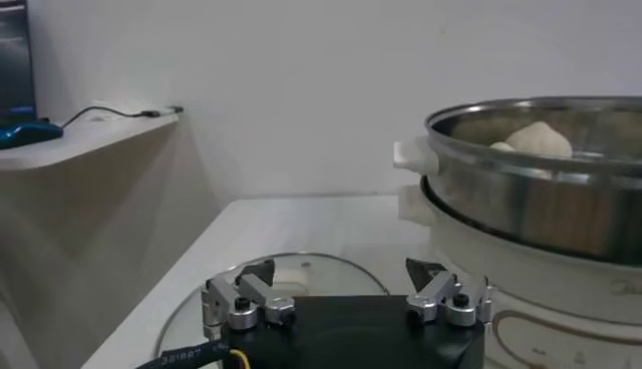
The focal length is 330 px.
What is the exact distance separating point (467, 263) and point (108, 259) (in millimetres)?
937

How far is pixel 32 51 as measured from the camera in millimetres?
727

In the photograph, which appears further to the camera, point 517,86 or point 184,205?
point 184,205

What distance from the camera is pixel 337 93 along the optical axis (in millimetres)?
672

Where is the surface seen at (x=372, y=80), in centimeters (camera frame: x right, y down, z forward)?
(9.6, -21.2, 65.3)

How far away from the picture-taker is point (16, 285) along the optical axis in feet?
3.180

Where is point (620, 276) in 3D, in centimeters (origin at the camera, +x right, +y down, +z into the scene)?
(20.5, 6.1, 22.6)

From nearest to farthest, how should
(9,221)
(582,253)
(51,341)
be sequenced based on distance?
1. (582,253)
2. (9,221)
3. (51,341)

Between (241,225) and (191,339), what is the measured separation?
28.4cm

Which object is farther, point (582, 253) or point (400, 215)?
point (400, 215)

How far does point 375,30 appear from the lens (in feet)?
2.024

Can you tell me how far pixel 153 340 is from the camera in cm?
39.8

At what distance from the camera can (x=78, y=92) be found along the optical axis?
74.6 cm

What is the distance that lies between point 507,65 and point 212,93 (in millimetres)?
590

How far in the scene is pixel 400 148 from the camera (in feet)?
1.188

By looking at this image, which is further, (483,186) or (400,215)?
(400,215)

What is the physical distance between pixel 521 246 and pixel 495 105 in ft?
0.828

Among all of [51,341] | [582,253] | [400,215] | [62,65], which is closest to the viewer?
[582,253]

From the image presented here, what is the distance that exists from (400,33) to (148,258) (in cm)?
81.9

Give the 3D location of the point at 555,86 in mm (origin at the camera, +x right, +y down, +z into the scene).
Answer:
(429, -187, 606)

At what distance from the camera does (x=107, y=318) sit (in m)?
0.972

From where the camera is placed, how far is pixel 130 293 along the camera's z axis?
0.928m

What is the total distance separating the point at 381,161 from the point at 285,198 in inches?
9.20
